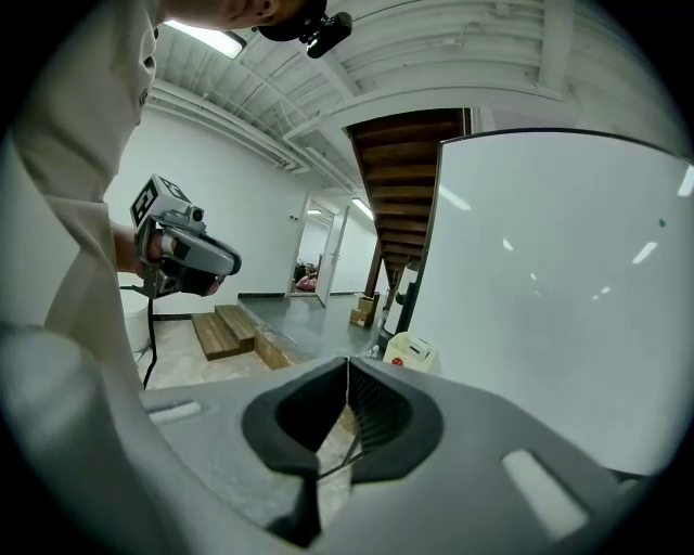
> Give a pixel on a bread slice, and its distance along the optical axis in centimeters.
This image doesn't seem to have a bread slice in it.
> Compute the depth of the spot at (269, 351) in camera coordinates. Reply in plain English.
The distance from the camera to the spot at (269, 351) comes out to 144.3 cm.
> Depth to the box at (413, 352), please. Reply in plain English.
The distance from the camera to the box at (413, 352) comes out to 38.8 cm.
> farther from camera: the spot at (450, 153) or the spot at (248, 265)? Reply in plain English.
Comparing the spot at (450, 153) with the spot at (248, 265), the object at greater depth is the spot at (248, 265).
